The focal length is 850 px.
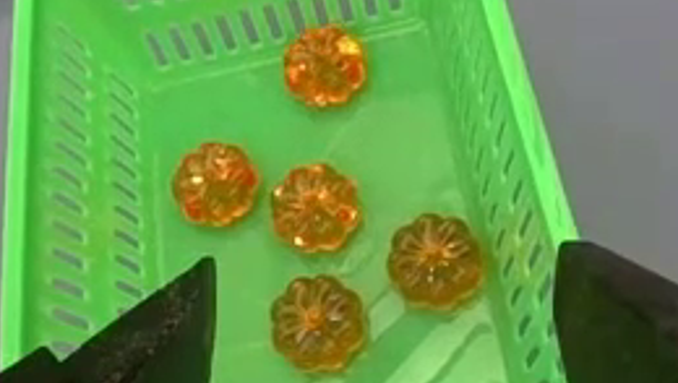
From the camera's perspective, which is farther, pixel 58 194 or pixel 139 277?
pixel 139 277

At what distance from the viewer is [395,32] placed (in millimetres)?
245

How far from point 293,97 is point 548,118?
7.2cm

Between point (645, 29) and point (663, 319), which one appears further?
point (645, 29)

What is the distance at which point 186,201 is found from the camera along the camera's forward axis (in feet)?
0.747

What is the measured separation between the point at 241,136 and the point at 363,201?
0.042m

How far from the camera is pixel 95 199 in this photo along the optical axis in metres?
0.212

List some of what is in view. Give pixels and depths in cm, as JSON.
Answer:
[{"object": "green basket", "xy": [282, 186], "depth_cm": 22.5}]

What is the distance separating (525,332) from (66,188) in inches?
4.42

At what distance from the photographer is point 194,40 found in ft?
0.794

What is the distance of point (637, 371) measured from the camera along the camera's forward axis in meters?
0.086

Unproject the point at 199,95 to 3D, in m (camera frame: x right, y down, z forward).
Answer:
(-0.042, -0.029, 0.250)

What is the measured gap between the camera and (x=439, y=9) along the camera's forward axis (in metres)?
0.227

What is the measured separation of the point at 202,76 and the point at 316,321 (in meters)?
0.086

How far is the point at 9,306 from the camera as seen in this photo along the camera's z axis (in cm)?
17.3

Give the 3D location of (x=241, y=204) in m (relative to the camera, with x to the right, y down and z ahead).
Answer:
(-0.027, 0.003, 0.228)

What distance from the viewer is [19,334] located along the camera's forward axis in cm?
17.0

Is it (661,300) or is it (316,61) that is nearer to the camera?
(661,300)
